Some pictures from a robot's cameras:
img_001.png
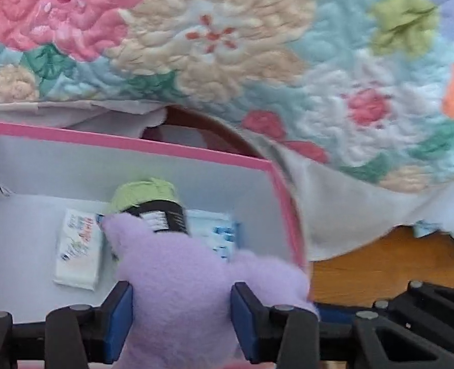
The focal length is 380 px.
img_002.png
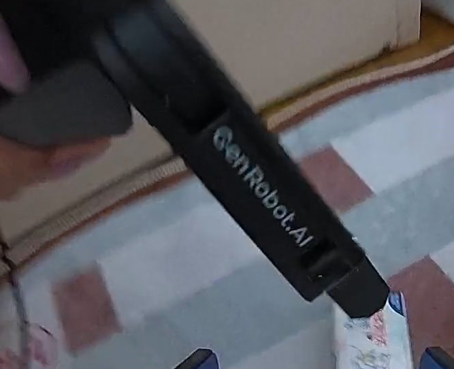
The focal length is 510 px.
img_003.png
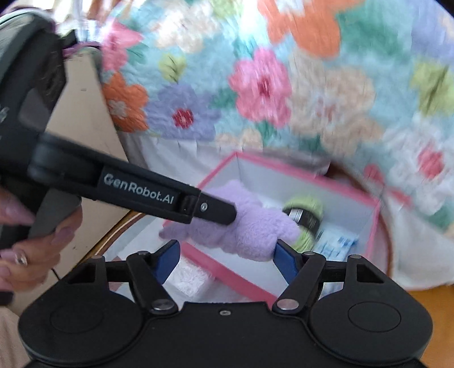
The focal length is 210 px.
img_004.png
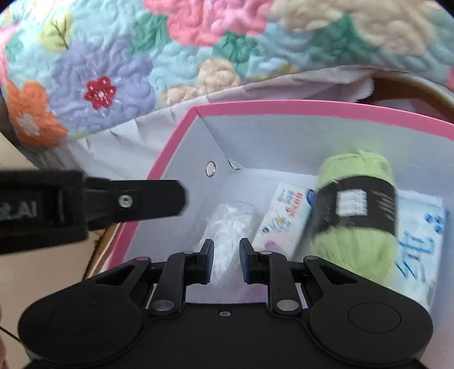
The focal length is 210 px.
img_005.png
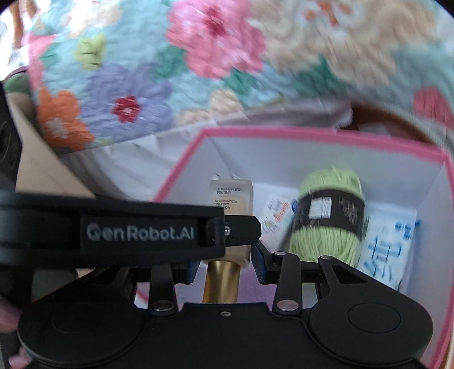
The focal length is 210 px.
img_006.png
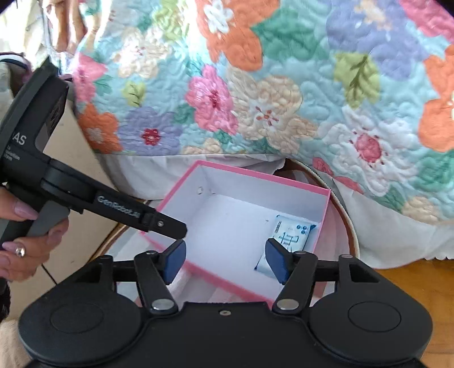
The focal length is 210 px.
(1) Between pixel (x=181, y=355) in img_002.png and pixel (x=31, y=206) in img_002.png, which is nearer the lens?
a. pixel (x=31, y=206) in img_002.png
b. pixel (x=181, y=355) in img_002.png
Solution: b
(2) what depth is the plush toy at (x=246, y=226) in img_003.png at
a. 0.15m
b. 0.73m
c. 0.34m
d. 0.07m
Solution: a
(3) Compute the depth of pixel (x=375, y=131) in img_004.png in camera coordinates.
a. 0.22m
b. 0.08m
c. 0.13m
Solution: c
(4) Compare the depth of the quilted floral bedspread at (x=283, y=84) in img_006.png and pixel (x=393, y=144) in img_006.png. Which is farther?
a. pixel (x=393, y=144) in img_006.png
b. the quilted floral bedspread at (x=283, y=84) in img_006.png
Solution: b
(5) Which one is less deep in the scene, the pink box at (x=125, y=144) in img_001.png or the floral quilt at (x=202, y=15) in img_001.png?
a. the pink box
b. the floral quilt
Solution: b
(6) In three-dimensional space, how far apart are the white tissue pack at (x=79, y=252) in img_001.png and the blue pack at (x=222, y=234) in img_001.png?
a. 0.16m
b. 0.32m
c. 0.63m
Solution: a
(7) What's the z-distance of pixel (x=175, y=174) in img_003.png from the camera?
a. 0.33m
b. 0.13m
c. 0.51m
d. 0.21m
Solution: c
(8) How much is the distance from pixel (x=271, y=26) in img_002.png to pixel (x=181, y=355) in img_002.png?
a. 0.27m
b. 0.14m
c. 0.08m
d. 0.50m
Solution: a
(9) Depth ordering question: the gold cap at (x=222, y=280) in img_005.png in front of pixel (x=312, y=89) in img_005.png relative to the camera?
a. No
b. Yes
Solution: b
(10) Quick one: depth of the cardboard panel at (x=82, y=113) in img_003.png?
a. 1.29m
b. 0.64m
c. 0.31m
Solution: c
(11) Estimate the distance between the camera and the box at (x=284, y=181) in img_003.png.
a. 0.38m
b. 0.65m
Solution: a
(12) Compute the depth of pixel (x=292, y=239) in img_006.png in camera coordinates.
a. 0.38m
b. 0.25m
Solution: a
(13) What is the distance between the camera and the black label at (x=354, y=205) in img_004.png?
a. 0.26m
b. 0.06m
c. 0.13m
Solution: c
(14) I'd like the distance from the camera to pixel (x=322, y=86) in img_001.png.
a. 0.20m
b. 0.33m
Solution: b
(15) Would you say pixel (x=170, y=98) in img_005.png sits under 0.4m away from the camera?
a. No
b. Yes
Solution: b
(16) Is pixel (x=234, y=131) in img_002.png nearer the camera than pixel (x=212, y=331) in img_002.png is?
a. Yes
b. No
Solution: a
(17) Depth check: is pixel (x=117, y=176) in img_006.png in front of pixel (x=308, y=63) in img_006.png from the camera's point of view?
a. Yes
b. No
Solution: b
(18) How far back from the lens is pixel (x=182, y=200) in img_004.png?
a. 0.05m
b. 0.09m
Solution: b
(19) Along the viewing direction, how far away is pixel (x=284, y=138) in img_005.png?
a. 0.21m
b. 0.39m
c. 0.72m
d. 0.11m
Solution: a
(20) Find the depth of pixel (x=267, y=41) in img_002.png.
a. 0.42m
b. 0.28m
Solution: a
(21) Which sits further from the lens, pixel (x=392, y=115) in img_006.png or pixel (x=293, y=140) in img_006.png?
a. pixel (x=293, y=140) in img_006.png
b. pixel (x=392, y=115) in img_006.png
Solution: a
